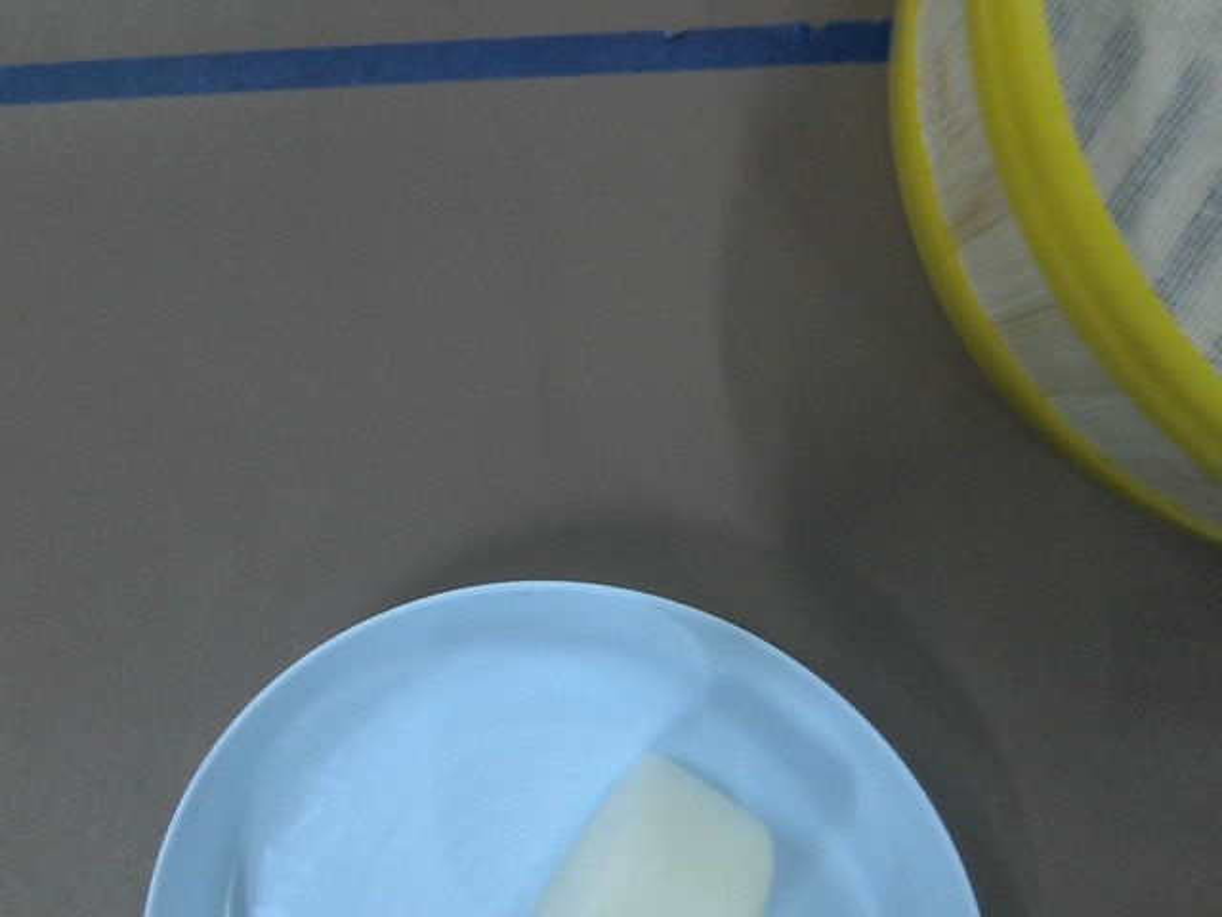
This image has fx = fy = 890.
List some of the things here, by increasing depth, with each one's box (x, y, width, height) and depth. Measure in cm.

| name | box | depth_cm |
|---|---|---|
| yellow-rimmed mesh basket | [892, 0, 330, 541] | 13.8 |
| light blue plate | [145, 583, 833, 334] | 20.5 |

